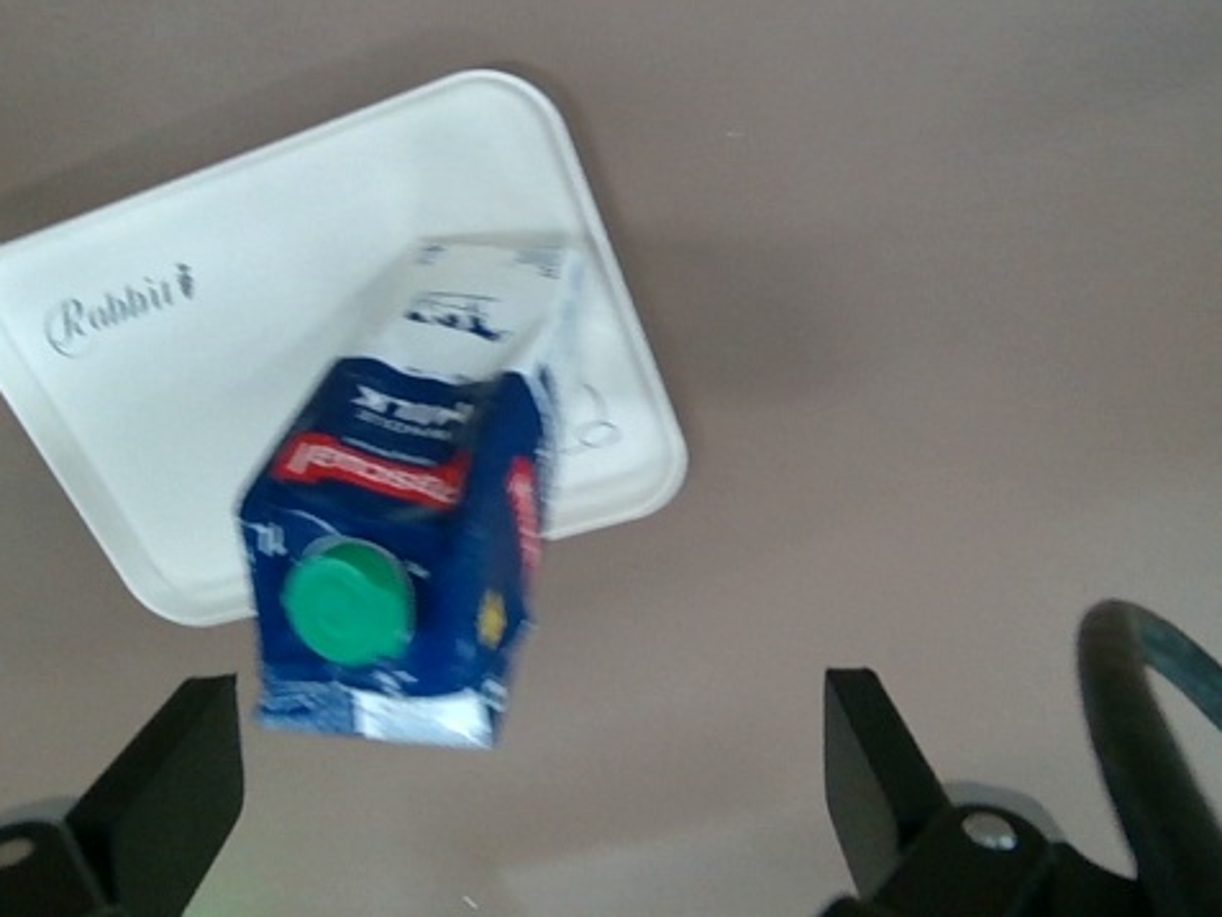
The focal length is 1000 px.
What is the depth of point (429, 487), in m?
0.266
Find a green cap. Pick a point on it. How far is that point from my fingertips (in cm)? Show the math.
Where the fingertips would meet: pixel (532, 687), depth ≈ 16.4 cm
Green cap: pixel (349, 603), depth ≈ 24.4 cm
Ahead = object depth − fingertip depth = 24.4 − 16.4 = 8.0 cm
Right of the fingertips ≈ -5.1 cm
Down from the fingertips ≈ 0.9 cm
Straight-line distance = √(ahead² + right² + down²) = √(8.0² + (-5.1)² + 0.9²) = 9.5 cm
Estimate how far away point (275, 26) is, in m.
0.400
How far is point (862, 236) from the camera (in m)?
0.416
